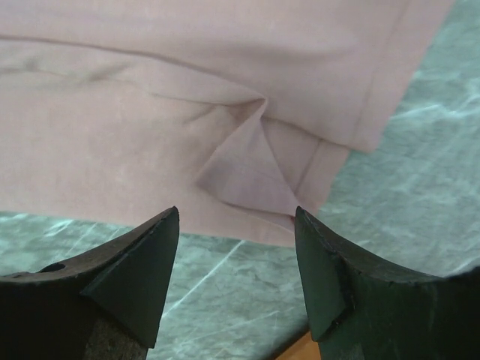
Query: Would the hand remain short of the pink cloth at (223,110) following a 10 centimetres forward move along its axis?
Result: no
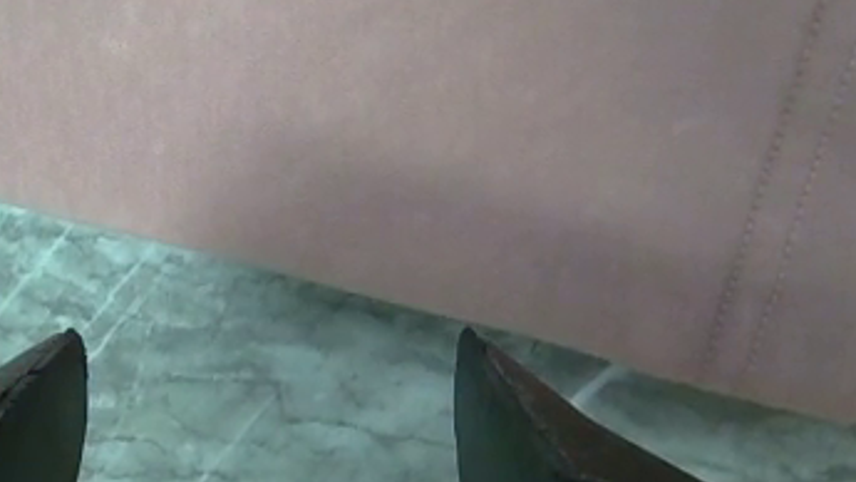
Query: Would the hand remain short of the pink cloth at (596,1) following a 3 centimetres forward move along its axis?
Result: yes
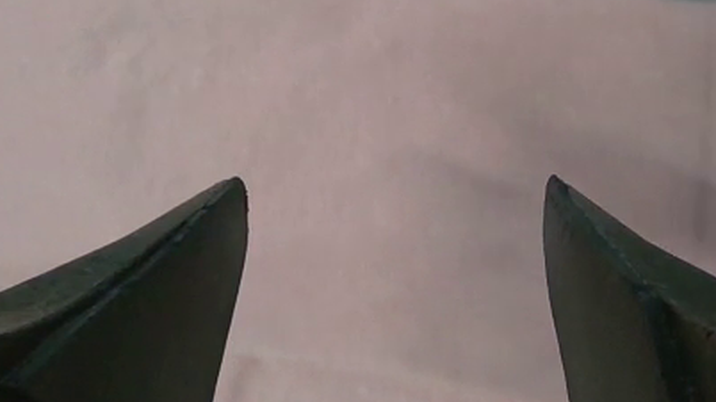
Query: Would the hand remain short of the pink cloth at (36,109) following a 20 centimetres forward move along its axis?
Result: no
